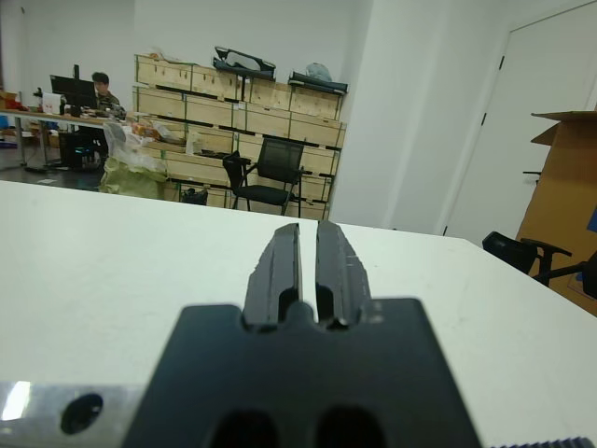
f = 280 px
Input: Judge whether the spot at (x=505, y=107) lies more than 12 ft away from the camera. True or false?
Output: false
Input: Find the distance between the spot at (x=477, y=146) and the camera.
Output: Seen from the camera, the spot at (x=477, y=146) lies at a depth of 7.5 ft.
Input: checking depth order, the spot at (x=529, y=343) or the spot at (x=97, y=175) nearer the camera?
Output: Between the spot at (x=529, y=343) and the spot at (x=97, y=175), the one more in the foreground is the spot at (x=529, y=343).
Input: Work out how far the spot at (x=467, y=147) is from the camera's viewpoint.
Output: The distance between the camera and the spot at (x=467, y=147) comes out to 7.7 ft.
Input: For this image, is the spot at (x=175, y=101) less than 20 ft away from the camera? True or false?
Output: true
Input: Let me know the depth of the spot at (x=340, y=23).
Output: From the lens, the spot at (x=340, y=23) is about 8.4 ft away.
